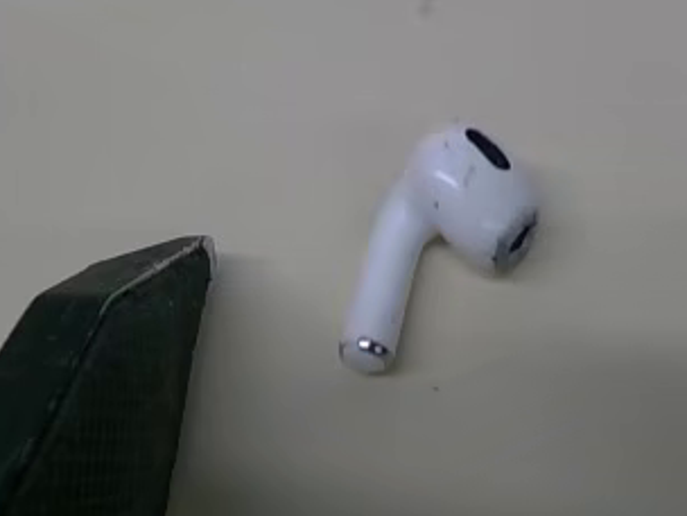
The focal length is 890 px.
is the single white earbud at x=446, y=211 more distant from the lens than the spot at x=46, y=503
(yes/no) Yes.
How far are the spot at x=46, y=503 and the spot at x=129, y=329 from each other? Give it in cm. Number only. 1.8
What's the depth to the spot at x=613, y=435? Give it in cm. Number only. 9.5
